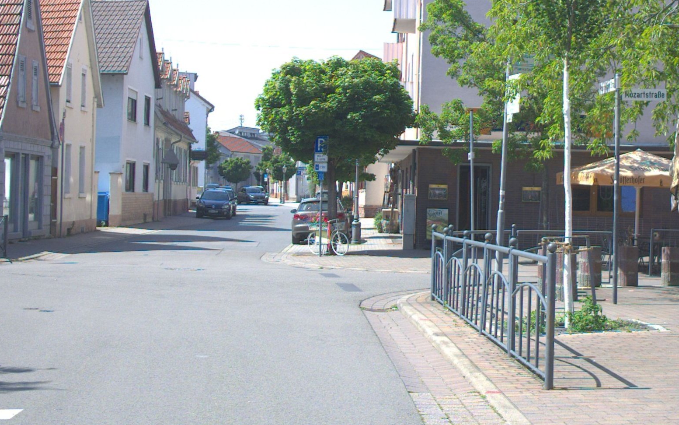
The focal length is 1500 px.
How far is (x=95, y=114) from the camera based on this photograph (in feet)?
159

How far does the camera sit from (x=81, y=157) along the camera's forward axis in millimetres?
47050

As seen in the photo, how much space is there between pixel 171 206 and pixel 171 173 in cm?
194

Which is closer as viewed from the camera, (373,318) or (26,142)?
(373,318)

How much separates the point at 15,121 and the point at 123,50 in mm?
21237

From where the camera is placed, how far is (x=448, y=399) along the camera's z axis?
10717 millimetres

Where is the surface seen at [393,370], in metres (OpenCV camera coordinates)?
(0.45, 1.29, 12.38)

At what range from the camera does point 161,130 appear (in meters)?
63.8

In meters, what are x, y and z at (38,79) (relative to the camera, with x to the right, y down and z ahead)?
(-8.02, -3.53, 39.96)

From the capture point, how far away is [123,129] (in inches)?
2263

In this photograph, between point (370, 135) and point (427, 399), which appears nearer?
point (427, 399)

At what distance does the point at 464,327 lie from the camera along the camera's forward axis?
52.3 feet

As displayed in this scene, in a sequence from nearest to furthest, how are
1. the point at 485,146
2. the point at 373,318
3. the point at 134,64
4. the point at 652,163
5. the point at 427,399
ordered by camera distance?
the point at 427,399, the point at 373,318, the point at 652,163, the point at 485,146, the point at 134,64

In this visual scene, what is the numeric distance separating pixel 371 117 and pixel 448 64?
4.22m

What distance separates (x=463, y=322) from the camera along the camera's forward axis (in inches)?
651

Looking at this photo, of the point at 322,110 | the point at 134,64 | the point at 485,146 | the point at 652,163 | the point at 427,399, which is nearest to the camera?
the point at 427,399

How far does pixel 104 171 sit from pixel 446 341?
1451 inches

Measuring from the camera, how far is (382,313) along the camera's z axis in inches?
770

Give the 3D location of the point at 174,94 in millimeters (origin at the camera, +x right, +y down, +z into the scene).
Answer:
(-8056, -5707, 72980)

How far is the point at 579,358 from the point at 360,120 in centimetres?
2465

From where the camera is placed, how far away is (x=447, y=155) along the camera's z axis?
1589 inches

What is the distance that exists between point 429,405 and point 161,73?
54.0m
